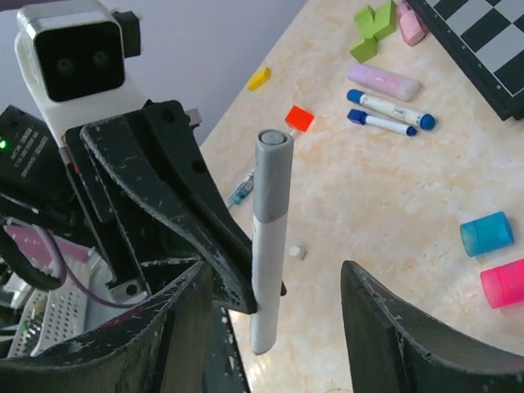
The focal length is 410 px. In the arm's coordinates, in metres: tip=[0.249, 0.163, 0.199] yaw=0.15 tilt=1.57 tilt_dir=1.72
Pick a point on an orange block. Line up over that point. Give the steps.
Orange block: at (298, 118)
Where the gripper would land: (493, 385)
Gap right in the image ≈ -0.137 m
Gap up in the image ≈ 0.379 m
Image right, in the arm's axes = (cos(yaw), sin(yaw)) = (cos(0.15), sin(0.15)) = (0.989, 0.149)
Image up, in the arm's axes = (-sin(yaw), cos(yaw)) = (-0.149, 0.989)
Move = gap right × image right + gap up × image up = -0.137 × (0.989, 0.149) + 0.379 × (-0.149, 0.989) = (-0.192, 0.354) m
Target = tip + move = (0.249, 0.163) + (-0.192, 0.354) = (0.057, 0.517) m
Length of the move = √((-0.192)² + 0.354²) = 0.403 m
Lined up before the move (within 0.02 m)? 0.403 ≥ 0.02, so no
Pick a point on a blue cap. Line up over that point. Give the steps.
Blue cap: at (353, 94)
Where the gripper would land: (493, 385)
Gap right in the image ≈ -0.045 m
Gap up in the image ≈ 0.336 m
Image right, in the arm's axes = (cos(yaw), sin(yaw)) = (cos(0.15), sin(0.15)) = (0.989, 0.149)
Image up, in the arm's axes = (-sin(yaw), cos(yaw)) = (-0.149, 0.989)
Move = gap right × image right + gap up × image up = -0.045 × (0.989, 0.149) + 0.336 × (-0.149, 0.989) = (-0.095, 0.326) m
Target = tip + move = (0.249, 0.163) + (-0.095, 0.326) = (0.154, 0.489) m
Length of the move = √((-0.095)² + 0.326²) = 0.340 m
Lined up before the move (within 0.02 m)? 0.340 ≥ 0.02, so no
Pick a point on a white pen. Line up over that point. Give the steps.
White pen: at (419, 120)
Where the gripper would land: (493, 385)
Gap right in the image ≈ 0.017 m, after correcting for the viewing angle (in raw pixels, the point is left of the landing spot)
Gap up in the image ≈ 0.232 m
Image right, in the arm's axes = (cos(yaw), sin(yaw)) = (cos(0.15), sin(0.15)) = (0.989, 0.149)
Image up, in the arm's axes = (-sin(yaw), cos(yaw)) = (-0.149, 0.989)
Move = gap right × image right + gap up × image up = 0.017 × (0.989, 0.149) + 0.232 × (-0.149, 0.989) = (-0.018, 0.232) m
Target = tip + move = (0.249, 0.163) + (-0.018, 0.232) = (0.231, 0.395) m
Length of the move = √((-0.018)² + 0.232²) = 0.233 m
Lined up before the move (within 0.02 m)? 0.233 ≥ 0.02, so no
